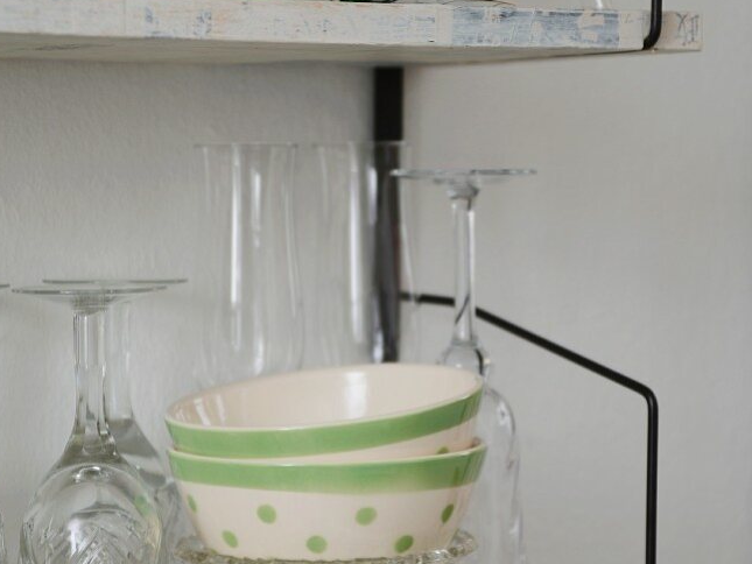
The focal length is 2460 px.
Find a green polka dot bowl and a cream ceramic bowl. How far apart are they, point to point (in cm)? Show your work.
Green polka dot bowl: pixel (332, 415), depth ≈ 104.4 cm
Cream ceramic bowl: pixel (325, 503), depth ≈ 95.1 cm
Difference across the image ≈ 3.0 cm
Depth difference = 104.4 - 95.1 = 9.3 cm
Straight-line distance = √(difference across the image² + depth difference²) = √(3.0² + 9.3²) = 9.8 cm
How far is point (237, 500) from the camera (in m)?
0.960
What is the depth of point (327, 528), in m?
0.955
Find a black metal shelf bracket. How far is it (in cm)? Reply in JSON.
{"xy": [648, 462], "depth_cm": 102.0}
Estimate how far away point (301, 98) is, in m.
1.134
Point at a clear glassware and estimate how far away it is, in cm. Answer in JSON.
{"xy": [497, 487], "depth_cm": 105.4}
